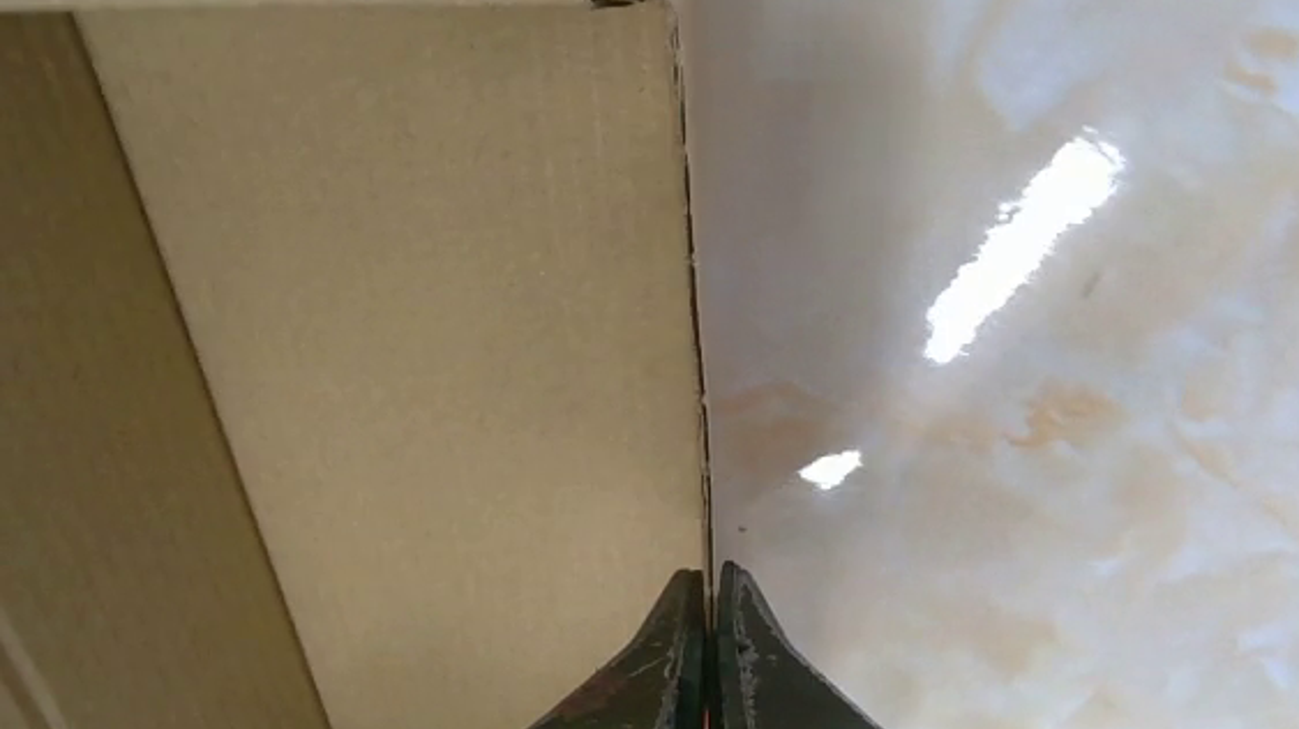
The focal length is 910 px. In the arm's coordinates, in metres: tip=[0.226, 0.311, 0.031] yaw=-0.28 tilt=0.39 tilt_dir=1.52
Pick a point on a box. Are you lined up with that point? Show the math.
Box: at (351, 372)
Going straight down, the gripper lands at: (726, 523)
Gap right in the image ≈ -0.064 m
Gap up in the image ≈ 0.028 m
Image right, in the arm's axes = (cos(yaw), sin(yaw)) = (cos(-0.28), sin(-0.28)) = (0.961, -0.276)
Image up, in the arm's axes = (-sin(yaw), cos(yaw)) = (0.276, 0.961)
Move = gap right · image right + gap up · image up = -0.064 · (0.961, -0.276) + 0.028 · (0.276, 0.961) = (-0.054, 0.045) m
Goal = tip + move = (0.226, 0.311) + (-0.054, 0.045) = (0.172, 0.356) m
Distance to move = √((-0.054)² + 0.045²) = 0.070 m
Lined up (within 0.02 m)? 0.070 ≥ 0.02, so no
